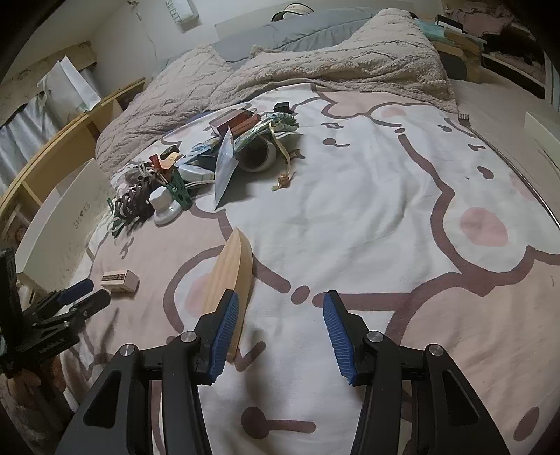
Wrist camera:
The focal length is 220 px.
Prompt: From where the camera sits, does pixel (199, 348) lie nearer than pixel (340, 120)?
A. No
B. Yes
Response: B. Yes

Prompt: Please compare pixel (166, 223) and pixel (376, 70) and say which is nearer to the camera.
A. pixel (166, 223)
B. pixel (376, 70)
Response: A. pixel (166, 223)

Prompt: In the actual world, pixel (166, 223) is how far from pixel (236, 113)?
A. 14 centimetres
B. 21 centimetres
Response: B. 21 centimetres

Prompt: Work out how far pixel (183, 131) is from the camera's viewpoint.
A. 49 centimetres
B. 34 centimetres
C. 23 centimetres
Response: A. 49 centimetres

